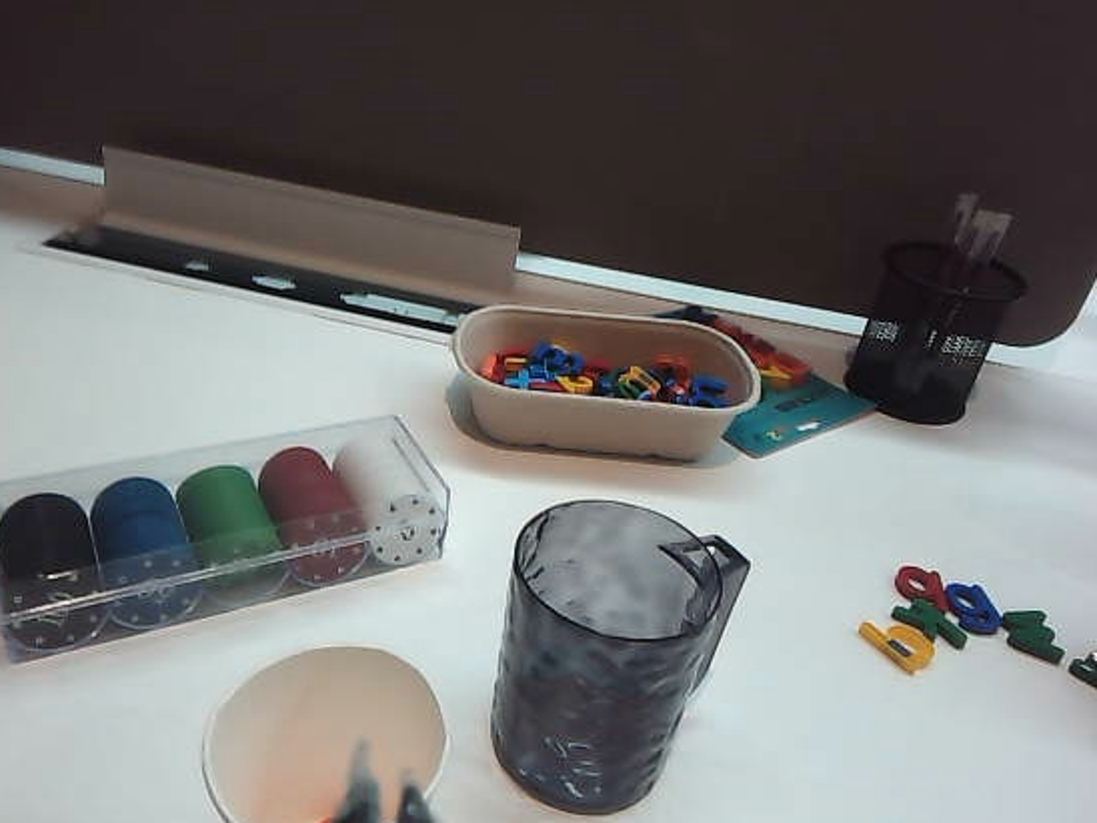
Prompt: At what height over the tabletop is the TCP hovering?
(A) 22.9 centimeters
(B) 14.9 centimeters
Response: A

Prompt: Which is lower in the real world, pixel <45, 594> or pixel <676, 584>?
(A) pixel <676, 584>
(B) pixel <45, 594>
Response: B

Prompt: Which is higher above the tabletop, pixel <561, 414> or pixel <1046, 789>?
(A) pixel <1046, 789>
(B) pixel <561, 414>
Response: B

